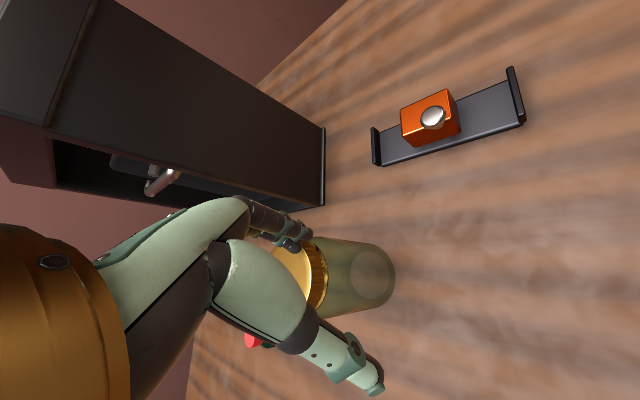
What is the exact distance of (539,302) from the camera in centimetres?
18.3

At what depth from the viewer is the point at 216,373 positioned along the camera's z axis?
1.583 ft

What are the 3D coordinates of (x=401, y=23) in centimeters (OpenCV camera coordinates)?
(11.8, -25.6, 33.6)

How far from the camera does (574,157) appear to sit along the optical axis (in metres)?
0.186

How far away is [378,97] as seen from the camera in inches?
13.28

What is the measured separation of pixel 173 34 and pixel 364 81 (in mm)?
750

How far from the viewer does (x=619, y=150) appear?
0.170 meters

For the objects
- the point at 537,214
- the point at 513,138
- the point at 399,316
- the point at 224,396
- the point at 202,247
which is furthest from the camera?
the point at 224,396

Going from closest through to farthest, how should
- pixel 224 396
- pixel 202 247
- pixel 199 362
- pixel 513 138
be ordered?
pixel 202 247 → pixel 513 138 → pixel 224 396 → pixel 199 362

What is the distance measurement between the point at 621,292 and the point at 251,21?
4.230 feet

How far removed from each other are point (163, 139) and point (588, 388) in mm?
383

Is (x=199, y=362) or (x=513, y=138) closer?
(x=513, y=138)

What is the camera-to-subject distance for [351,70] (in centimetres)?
38.9

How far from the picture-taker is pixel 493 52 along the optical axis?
0.243 meters

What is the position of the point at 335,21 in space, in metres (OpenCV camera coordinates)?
(0.030, -0.346, 0.450)

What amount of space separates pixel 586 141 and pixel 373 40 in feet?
1.000

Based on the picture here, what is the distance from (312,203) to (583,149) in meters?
0.281

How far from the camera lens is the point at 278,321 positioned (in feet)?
0.250

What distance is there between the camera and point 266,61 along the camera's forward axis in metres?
1.026

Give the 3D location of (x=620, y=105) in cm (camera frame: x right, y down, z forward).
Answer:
(22.6, -7.1, 17.5)

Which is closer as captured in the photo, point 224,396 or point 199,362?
point 224,396

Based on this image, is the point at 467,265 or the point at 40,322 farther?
the point at 467,265

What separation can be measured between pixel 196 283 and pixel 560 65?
315mm
